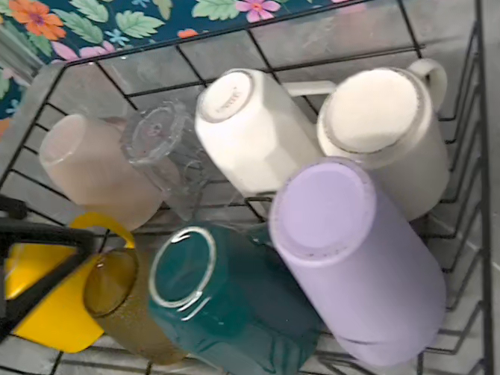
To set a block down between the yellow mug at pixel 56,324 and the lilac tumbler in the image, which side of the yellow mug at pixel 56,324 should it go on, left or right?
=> right
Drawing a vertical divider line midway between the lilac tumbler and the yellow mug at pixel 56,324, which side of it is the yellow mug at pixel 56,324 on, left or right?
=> left
